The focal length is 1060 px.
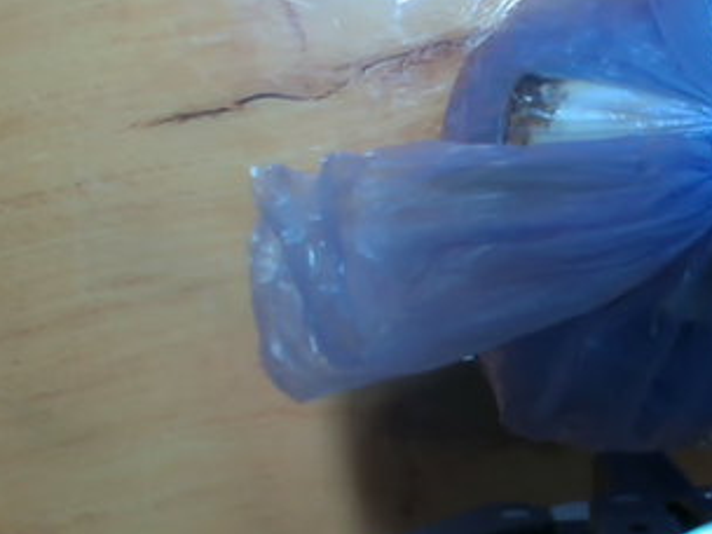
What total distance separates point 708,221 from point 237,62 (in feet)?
0.64

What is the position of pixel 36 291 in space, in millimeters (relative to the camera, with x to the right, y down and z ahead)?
(-124, 9, 429)

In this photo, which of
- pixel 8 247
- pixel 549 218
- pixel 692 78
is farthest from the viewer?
pixel 8 247

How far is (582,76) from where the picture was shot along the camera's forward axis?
1.051ft

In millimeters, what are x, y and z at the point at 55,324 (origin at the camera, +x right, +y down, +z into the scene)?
(-118, 22, 431)

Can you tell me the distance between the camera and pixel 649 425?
1.124 ft

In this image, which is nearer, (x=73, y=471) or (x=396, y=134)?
(x=396, y=134)

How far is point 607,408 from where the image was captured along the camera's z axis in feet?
1.10

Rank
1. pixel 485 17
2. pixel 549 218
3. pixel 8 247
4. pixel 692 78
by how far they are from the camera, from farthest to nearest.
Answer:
1. pixel 8 247
2. pixel 485 17
3. pixel 692 78
4. pixel 549 218

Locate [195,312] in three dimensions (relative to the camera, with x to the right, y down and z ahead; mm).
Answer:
(-63, 18, 428)

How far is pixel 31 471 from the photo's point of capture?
44.6cm

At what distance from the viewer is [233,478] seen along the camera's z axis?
1.453 feet

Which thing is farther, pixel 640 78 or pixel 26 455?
pixel 26 455

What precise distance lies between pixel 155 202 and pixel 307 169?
60 millimetres

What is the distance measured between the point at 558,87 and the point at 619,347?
3.26 inches

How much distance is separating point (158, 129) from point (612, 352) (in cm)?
19.5

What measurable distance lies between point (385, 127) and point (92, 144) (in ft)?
0.37

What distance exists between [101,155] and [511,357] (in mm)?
184

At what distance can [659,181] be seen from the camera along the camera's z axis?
0.27 m

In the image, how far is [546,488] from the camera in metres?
0.44

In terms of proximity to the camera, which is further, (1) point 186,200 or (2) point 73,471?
(2) point 73,471

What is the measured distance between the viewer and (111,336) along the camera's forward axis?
431mm

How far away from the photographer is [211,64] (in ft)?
1.33
